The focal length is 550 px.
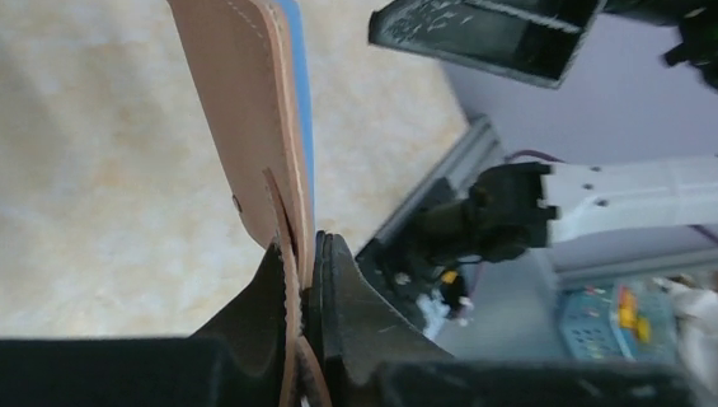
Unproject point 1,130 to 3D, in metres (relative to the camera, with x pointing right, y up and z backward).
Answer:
(-0.214, 0.043, -0.307)

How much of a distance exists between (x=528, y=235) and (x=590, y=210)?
0.192ft

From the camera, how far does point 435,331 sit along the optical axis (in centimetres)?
61.2

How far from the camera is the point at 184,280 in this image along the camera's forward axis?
385 mm

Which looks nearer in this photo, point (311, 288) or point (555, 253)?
point (311, 288)

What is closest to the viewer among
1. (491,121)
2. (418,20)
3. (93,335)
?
(418,20)

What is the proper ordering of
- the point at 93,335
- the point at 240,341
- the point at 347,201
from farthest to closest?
the point at 347,201 → the point at 93,335 → the point at 240,341

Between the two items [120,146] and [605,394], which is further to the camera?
[120,146]

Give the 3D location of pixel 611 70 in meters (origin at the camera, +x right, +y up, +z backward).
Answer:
(0.336, 0.179, -0.754)

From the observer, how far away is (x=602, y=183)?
1.697 ft

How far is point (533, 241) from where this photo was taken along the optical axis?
0.542 meters

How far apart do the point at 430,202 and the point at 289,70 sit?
59.0 centimetres

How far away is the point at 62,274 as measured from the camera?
318 millimetres

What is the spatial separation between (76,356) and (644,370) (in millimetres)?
36

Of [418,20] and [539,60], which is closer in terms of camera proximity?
[418,20]

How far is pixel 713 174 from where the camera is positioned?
0.493 metres

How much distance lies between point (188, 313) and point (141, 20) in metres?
0.225

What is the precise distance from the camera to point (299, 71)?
84 mm

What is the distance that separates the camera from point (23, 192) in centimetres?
31.0

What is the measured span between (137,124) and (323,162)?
19.9cm

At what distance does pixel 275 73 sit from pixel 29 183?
0.973 feet

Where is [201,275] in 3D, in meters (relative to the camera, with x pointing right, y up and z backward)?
(-0.116, -0.052, -0.397)

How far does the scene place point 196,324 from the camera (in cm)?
38.4
